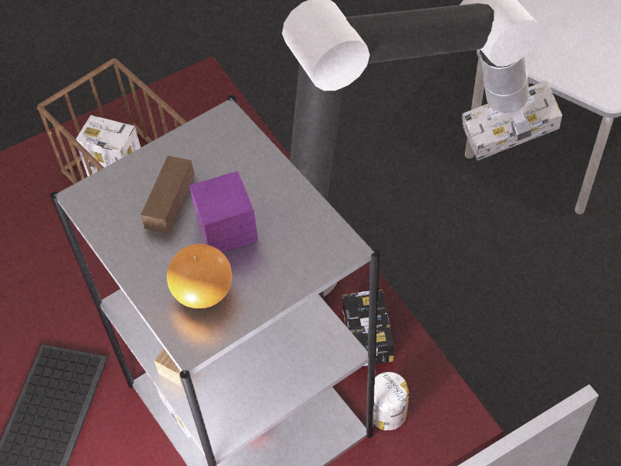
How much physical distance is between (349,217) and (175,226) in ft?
5.678

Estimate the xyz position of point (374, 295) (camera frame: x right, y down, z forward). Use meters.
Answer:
(0.087, 0.085, 1.364)

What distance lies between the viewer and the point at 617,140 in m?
3.160

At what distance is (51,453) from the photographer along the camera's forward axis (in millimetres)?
1745

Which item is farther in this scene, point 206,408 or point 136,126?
point 136,126

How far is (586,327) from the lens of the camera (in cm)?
278.8

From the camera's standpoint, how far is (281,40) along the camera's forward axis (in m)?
3.465

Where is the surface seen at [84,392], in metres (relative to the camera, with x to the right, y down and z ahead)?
(-0.405, 0.286, 1.810)

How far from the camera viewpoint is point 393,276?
9.534 feet

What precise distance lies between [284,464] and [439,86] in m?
1.879

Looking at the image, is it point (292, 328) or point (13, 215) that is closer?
point (292, 328)

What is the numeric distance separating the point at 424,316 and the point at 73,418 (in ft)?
4.206

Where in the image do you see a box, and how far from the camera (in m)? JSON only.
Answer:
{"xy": [497, 126], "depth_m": 1.841}

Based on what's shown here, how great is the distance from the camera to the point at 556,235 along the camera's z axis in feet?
9.729

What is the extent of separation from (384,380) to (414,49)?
55.9cm

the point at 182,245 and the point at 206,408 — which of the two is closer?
the point at 182,245

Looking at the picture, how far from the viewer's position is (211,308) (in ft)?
4.102

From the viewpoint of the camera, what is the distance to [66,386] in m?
1.818
